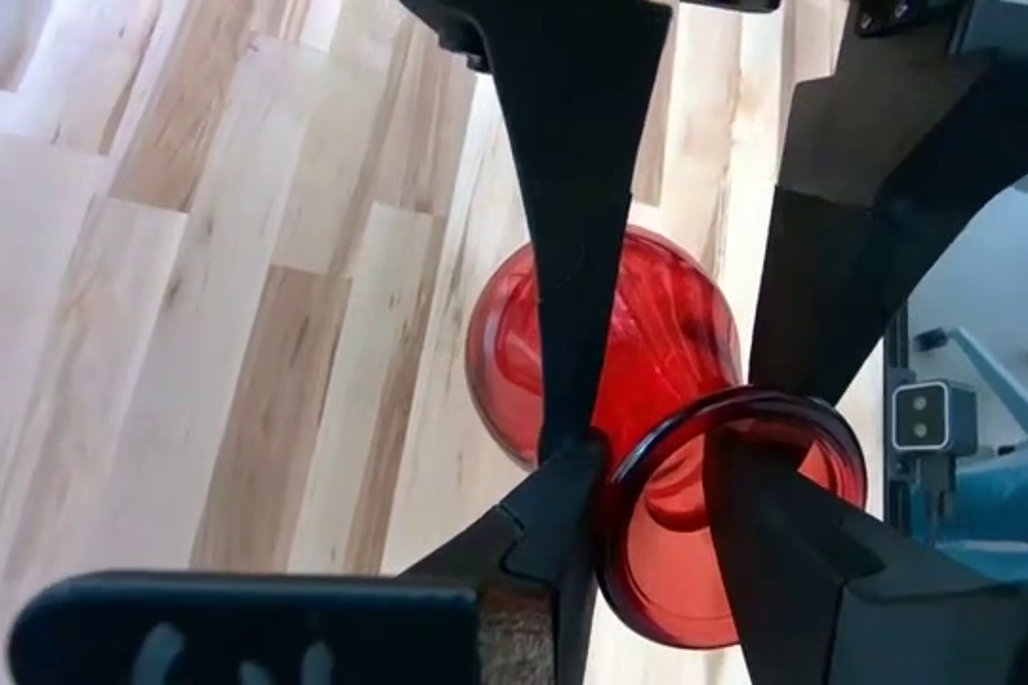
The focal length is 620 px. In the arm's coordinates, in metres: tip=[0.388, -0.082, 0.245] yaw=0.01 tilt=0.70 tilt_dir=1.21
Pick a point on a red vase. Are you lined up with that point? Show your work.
Red vase: at (669, 609)
Going straight down, the gripper lands at: (664, 455)
Gap right in the image: about -0.003 m
Gap up in the image: about -0.024 m
Image right, in the arm's axes = (cos(yaw), sin(yaw)) = (cos(0.01), sin(0.01)) = (1.000, 0.010)
Image up, in the arm's axes = (-sin(yaw), cos(yaw)) = (-0.010, 1.000)
Move = gap right * image right + gap up * image up = -0.003 * (1.000, 0.010) + (-0.024) * (-0.010, 1.000) = (-0.003, -0.024) m
Goal = tip + move = (0.388, -0.082) + (-0.003, -0.024) = (0.385, -0.106) m
Distance to move = sqrt((-0.003)^2 + (-0.024)^2) = 0.024 m
Lined up (within 0.02 m)? 0.024 >= 0.02, so no
